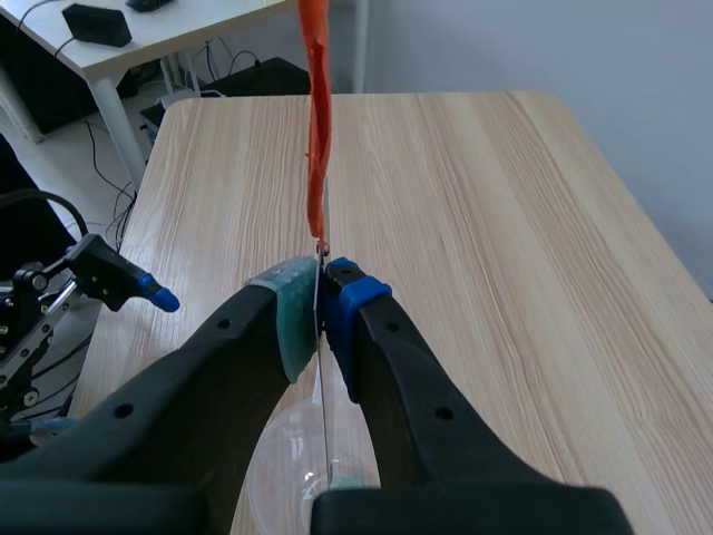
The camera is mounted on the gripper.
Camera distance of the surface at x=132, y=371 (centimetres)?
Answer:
Looks like 37.0 centimetres.
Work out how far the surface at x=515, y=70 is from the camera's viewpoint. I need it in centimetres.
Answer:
Maybe 99.6 centimetres.
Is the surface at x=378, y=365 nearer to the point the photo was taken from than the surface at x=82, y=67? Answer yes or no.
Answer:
Yes
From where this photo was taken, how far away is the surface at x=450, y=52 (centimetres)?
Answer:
Roughly 112.8 centimetres.
